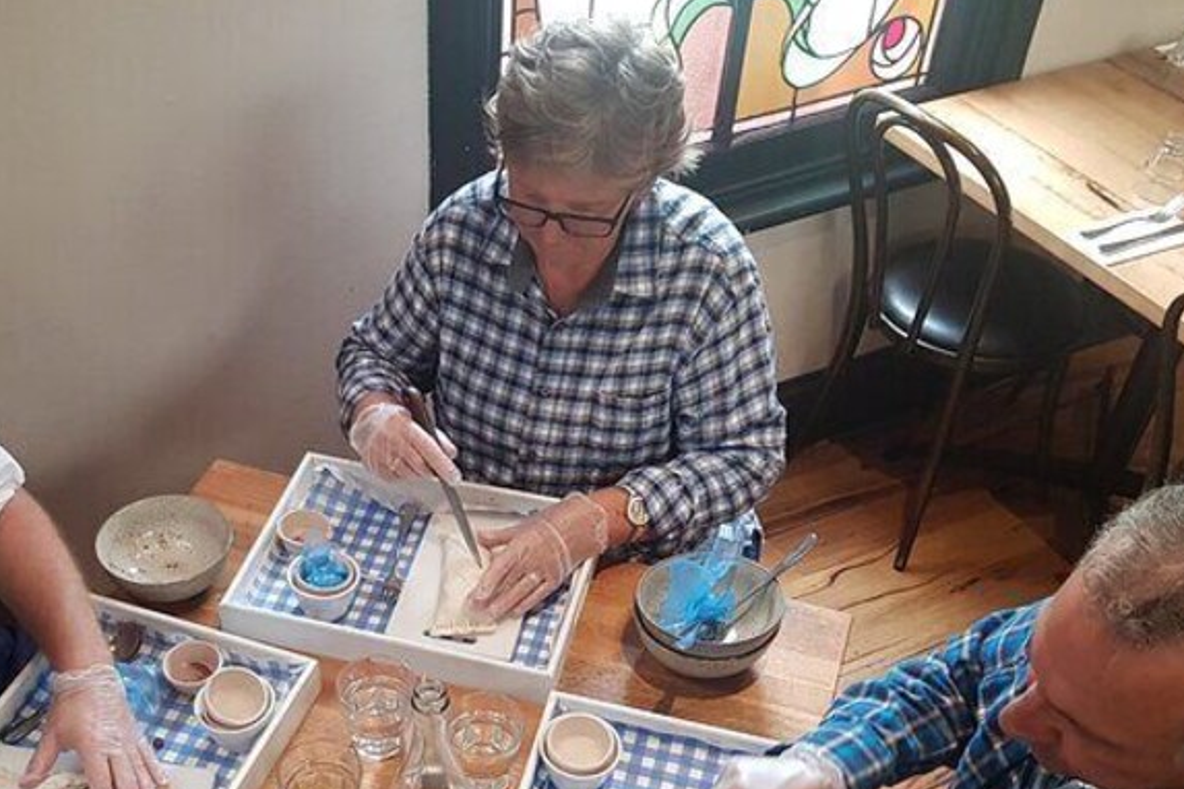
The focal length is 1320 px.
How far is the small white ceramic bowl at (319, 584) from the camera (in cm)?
176.6
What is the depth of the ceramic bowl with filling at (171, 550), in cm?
193.7
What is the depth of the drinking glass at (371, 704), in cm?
168.2
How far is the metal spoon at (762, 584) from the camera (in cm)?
178.5
